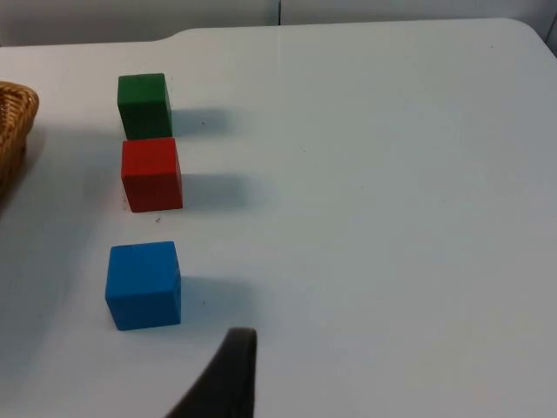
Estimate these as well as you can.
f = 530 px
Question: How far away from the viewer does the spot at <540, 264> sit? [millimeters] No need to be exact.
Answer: 480

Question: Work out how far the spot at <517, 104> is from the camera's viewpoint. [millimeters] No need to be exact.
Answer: 642

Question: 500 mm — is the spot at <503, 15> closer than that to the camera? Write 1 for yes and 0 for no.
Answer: 0

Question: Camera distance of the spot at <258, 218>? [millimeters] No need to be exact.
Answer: 515

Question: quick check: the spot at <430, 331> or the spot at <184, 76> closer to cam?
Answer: spot at <430, 331>

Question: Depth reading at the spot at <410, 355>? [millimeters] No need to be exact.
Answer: 419

